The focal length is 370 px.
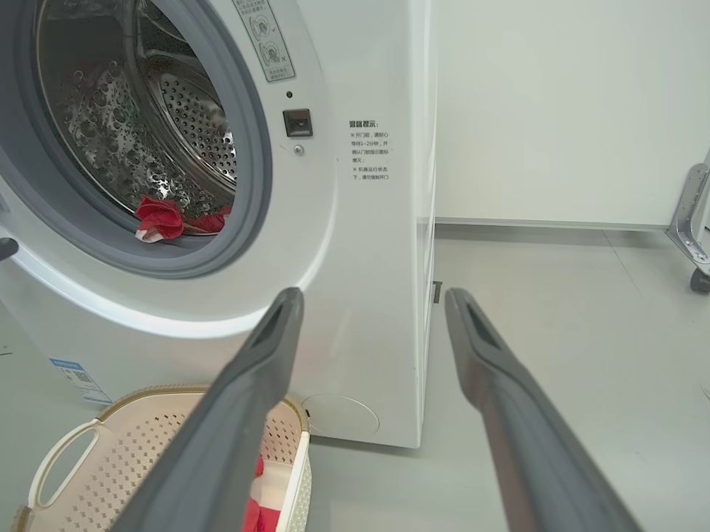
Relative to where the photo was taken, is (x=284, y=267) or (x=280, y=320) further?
(x=284, y=267)

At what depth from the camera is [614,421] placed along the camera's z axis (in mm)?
527

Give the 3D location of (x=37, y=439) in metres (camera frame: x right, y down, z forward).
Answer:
(-0.561, 0.304, 0.596)

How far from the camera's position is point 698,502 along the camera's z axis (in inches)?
16.28

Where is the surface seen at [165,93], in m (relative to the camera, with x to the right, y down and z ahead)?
(-0.371, -0.337, 0.726)

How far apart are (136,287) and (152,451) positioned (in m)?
0.250

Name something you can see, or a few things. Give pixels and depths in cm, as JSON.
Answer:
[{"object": "caster", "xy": [700, 281], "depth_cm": 73.5}]

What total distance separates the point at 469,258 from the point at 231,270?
2.332ft

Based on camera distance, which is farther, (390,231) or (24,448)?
(24,448)

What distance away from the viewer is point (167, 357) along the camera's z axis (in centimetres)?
48.3

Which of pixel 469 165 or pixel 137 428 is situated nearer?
pixel 137 428

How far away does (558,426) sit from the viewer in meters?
0.065

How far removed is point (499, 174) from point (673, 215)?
16.59 inches

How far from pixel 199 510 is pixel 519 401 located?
0.202ft

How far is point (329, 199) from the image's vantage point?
1.078 feet

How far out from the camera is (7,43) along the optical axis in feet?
1.177

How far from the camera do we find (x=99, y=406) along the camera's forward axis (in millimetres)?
645

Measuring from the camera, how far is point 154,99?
73.1cm
